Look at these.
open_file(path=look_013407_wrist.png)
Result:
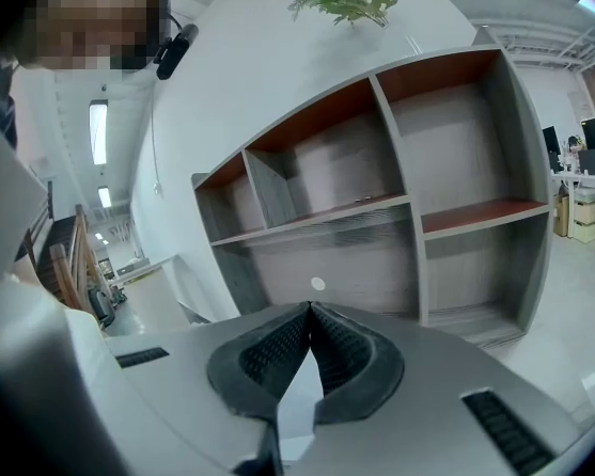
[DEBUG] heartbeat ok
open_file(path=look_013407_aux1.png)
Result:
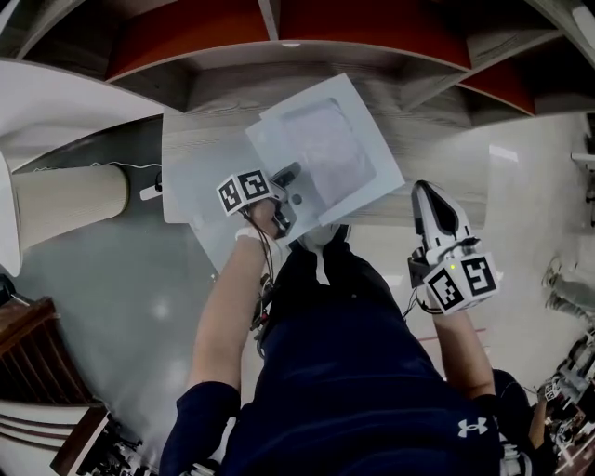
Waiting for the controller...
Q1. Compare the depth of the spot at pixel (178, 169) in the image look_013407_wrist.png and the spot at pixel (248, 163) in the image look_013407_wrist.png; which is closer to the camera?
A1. the spot at pixel (248, 163) in the image look_013407_wrist.png

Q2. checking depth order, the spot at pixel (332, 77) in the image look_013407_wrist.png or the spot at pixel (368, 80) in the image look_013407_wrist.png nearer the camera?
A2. the spot at pixel (368, 80) in the image look_013407_wrist.png

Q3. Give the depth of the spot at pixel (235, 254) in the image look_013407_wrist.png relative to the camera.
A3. approx. 63.7 cm

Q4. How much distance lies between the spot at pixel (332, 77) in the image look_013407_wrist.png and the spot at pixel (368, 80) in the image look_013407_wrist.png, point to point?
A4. approx. 19.7 cm

